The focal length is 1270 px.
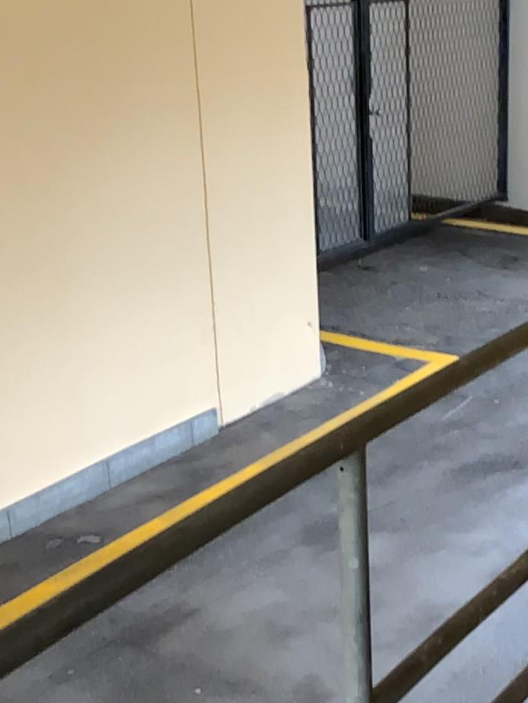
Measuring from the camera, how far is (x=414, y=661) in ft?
6.46

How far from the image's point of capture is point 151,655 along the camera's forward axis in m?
4.71

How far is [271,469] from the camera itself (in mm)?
1688

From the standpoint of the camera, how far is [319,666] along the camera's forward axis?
14.9ft
